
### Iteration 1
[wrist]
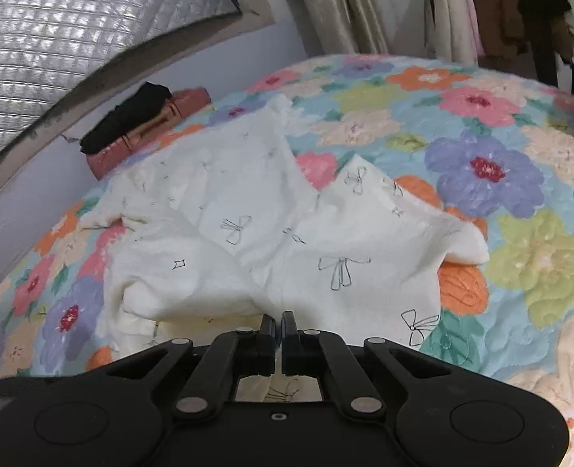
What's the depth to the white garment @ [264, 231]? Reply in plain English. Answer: The z-distance from the camera to the white garment @ [264, 231] is 30.3 centimeters.
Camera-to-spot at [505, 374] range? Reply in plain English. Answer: The z-distance from the camera to the spot at [505, 374] is 14.5 centimeters.

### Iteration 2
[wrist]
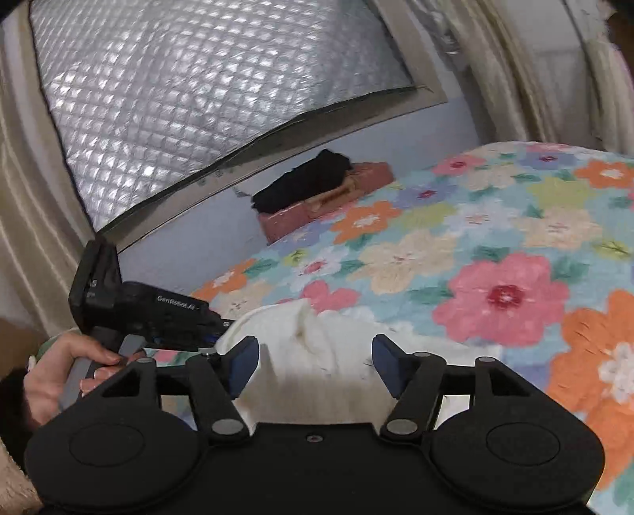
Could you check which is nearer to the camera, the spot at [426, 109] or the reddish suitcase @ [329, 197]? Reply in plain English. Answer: Of the spot at [426, 109] and the reddish suitcase @ [329, 197], nearest the camera position is the reddish suitcase @ [329, 197].
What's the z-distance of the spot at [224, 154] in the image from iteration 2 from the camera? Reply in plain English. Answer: From the lens, the spot at [224, 154] in the image from iteration 2 is about 96.5 centimeters away.
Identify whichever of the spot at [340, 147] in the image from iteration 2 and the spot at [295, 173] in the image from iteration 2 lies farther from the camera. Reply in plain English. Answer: Depth comparison of the spot at [340, 147] in the image from iteration 2 and the spot at [295, 173] in the image from iteration 2: the farther is the spot at [340, 147] in the image from iteration 2.
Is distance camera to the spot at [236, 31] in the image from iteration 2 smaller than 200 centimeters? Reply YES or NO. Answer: YES
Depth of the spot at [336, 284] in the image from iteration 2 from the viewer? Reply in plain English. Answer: The range from the camera to the spot at [336, 284] in the image from iteration 2 is 46.5 centimeters.
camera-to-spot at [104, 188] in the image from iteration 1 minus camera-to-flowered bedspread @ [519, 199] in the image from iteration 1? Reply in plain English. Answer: The spot at [104, 188] in the image from iteration 1 is more remote from the camera than the flowered bedspread @ [519, 199] in the image from iteration 1 by 37.3 centimeters.
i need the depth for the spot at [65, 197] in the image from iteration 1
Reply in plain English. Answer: The camera is separated from the spot at [65, 197] in the image from iteration 1 by 88.3 centimeters.
